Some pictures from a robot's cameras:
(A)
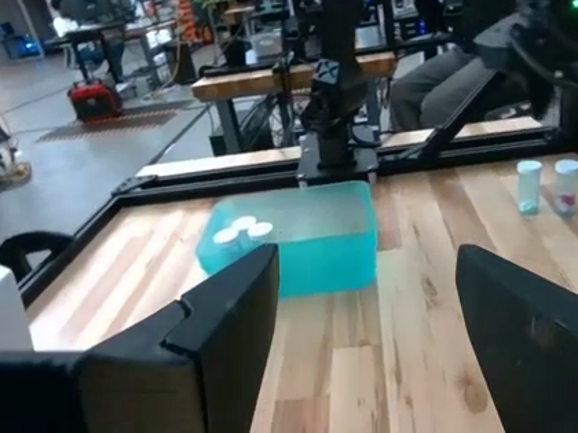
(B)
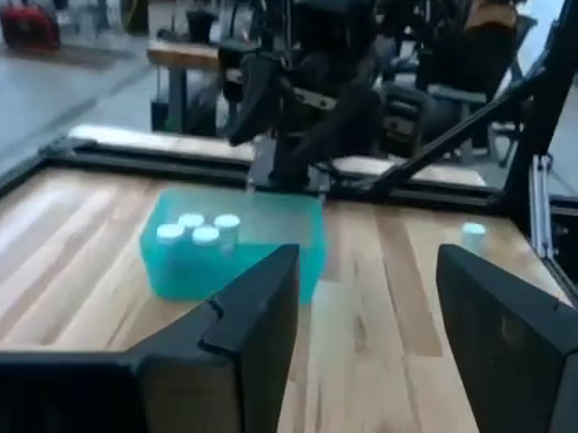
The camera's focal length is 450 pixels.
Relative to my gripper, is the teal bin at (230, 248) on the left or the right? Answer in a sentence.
From the hand's current position, the teal bin at (230, 248) is to the left.
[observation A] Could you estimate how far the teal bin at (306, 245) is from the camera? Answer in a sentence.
The distance from the camera to the teal bin at (306, 245) is 445 millimeters.
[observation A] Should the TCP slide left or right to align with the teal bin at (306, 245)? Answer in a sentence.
In the photo, the teal bin at (306, 245) is found to the left of the gripper.
